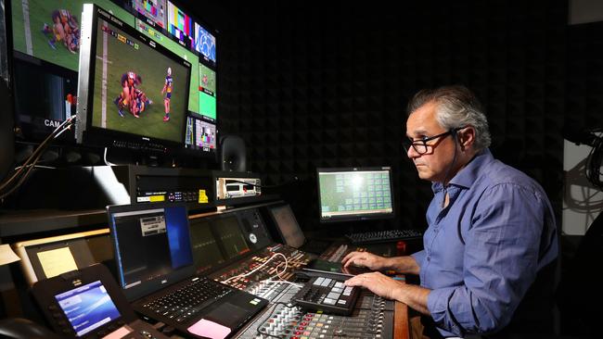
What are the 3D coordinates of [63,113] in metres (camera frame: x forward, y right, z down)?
(1.41, -0.97, -0.23)

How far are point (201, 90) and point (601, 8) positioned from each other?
10.0 feet

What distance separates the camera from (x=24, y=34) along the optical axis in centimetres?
125

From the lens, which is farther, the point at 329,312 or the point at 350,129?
the point at 350,129

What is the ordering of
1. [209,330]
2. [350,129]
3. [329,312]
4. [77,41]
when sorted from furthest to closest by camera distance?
[350,129], [77,41], [329,312], [209,330]

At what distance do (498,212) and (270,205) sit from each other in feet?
4.50

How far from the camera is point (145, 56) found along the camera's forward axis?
1.34 m

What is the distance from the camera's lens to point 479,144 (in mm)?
1406

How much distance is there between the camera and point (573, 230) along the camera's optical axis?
8.67ft

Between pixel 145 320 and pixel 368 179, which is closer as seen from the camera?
pixel 145 320

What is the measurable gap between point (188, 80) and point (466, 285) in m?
1.46

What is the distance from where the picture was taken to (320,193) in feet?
8.60

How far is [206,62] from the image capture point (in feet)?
7.89

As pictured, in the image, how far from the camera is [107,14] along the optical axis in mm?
1132

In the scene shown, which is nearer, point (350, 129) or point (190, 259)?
point (190, 259)

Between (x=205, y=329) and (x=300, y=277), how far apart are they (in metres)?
0.56

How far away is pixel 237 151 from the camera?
234cm

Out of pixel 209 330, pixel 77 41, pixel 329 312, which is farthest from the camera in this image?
pixel 77 41

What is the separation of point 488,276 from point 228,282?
89 cm

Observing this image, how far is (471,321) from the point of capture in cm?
111

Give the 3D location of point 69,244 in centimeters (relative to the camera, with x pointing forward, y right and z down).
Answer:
(91, -61, 20)

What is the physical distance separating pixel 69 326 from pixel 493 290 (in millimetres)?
1131

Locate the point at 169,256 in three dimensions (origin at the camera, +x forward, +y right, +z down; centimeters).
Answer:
(114, -44, 29)
